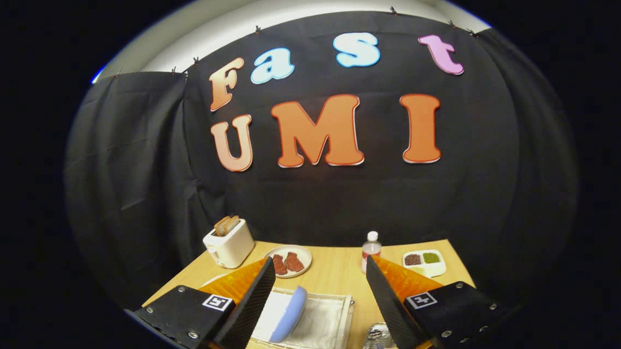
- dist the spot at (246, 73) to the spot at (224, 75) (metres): 0.17
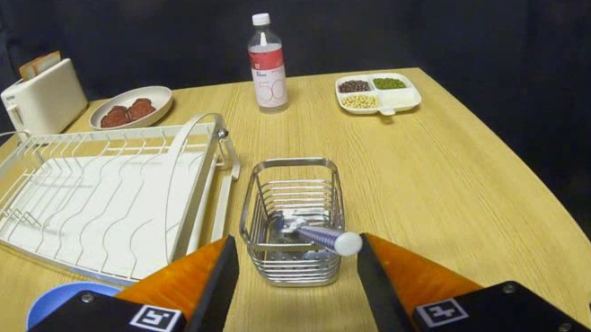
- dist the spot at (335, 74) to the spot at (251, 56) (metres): 0.23
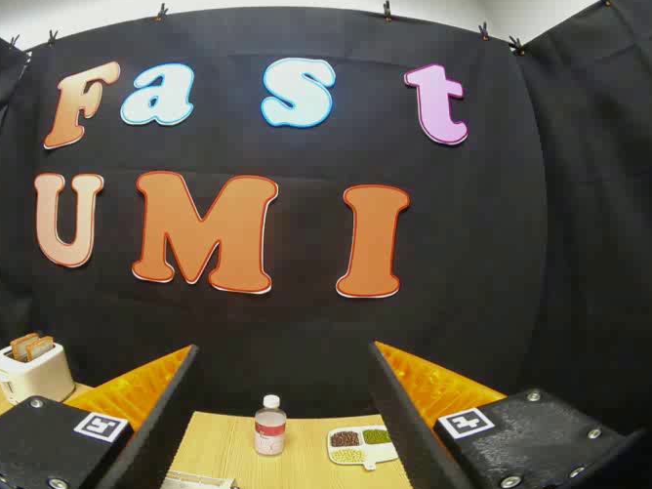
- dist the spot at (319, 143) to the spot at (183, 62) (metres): 0.47
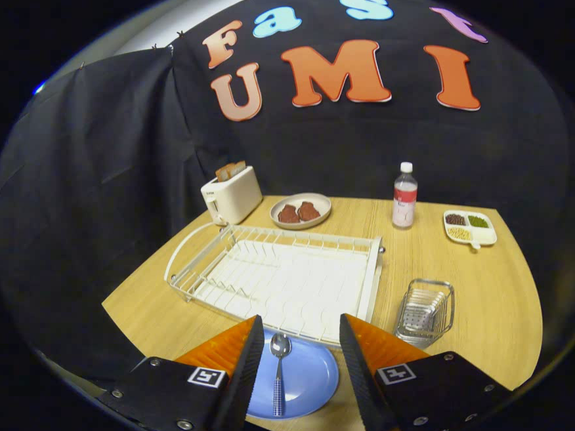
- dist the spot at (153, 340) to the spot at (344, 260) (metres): 0.46
